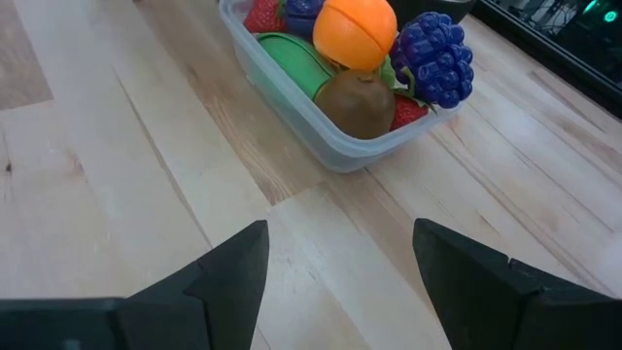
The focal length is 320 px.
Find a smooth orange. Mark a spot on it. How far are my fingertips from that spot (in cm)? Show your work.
Where the fingertips would meet: at (342, 231), depth: about 10.9 cm
Smooth orange: at (355, 31), depth: about 18.7 cm
Ahead = object depth - fingertip depth = 18.7 - 10.9 = 7.8 cm
Right of the fingertips: about 1.5 cm
Down from the fingertips: about -10.5 cm
Straight-line distance = sqrt(ahead^2 + right^2 + down^2) = sqrt(7.8^2 + 1.5^2 + (-10.5)^2) = 13.2 cm
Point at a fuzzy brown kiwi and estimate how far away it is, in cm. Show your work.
Location: (354, 103)
Opposite edges: (334, 76), (389, 131)
Size in pixels = sqrt((389 - 334)^2 + (131 - 76)^2) = 78 px
Real size: about 4.8 cm
Distance = focal length * real size / size in pixels = 320 * 4.8 / 78 = 19.7 cm
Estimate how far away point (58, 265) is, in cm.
16.0
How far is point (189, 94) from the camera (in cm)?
24.6
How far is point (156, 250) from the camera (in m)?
0.175
